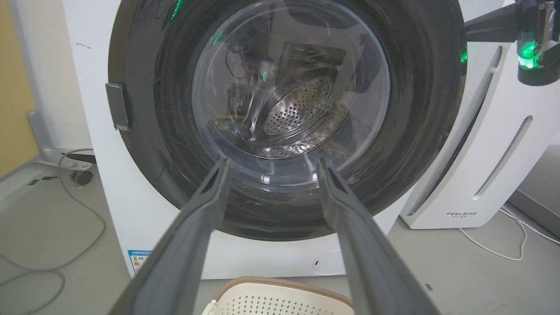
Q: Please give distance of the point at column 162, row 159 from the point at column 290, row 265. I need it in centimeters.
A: around 40.0 centimetres
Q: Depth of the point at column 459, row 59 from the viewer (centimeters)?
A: around 27.5 centimetres
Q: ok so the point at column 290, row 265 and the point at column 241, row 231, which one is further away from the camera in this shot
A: the point at column 290, row 265
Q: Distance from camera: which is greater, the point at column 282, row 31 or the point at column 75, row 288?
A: the point at column 75, row 288
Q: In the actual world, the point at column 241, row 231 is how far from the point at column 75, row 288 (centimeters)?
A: around 45.9 centimetres
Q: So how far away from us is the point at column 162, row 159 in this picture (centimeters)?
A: around 31.6 centimetres
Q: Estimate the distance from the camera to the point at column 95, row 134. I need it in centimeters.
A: around 31.4 centimetres
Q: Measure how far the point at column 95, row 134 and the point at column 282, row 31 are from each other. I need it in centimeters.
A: around 31.8 centimetres
